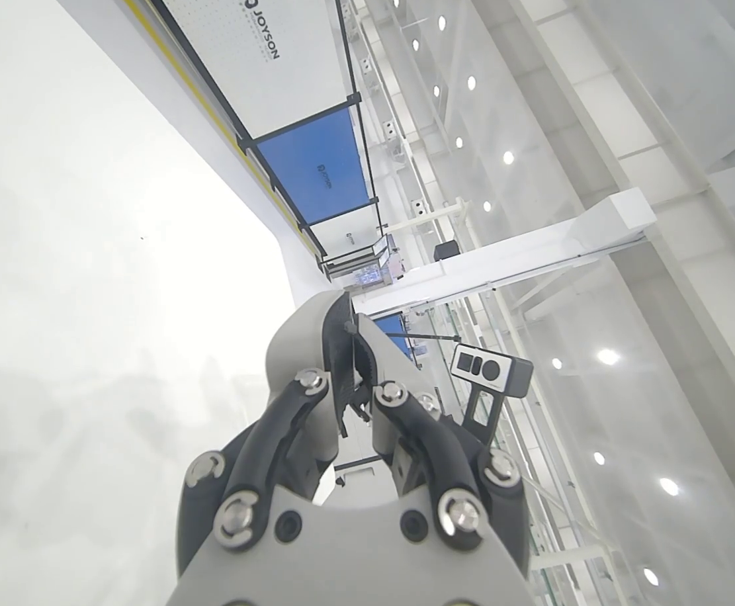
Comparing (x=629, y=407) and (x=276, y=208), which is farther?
(x=629, y=407)

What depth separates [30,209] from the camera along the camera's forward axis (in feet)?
0.578

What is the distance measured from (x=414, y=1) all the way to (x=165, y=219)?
6.302 metres

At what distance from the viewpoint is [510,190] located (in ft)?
13.753

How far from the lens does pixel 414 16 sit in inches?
184.49

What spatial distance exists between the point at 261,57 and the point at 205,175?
4.893 ft

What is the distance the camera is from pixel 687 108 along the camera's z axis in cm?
290.9

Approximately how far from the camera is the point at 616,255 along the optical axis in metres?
3.330

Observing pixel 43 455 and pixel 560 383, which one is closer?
pixel 43 455

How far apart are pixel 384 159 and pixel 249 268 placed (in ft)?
15.573

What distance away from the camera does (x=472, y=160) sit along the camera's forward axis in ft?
15.180

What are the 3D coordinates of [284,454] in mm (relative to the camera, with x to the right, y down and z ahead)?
(-22, 39, 74)

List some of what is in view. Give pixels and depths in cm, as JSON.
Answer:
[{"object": "strap", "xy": [350, 327], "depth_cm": 12.0}]

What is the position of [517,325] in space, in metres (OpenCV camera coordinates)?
(2.203, 0.327, 4.524)

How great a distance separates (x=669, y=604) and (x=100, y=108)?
5749mm

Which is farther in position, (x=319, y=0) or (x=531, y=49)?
(x=531, y=49)

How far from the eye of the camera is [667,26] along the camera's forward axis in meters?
2.896

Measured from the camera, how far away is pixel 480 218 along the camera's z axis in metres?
4.585
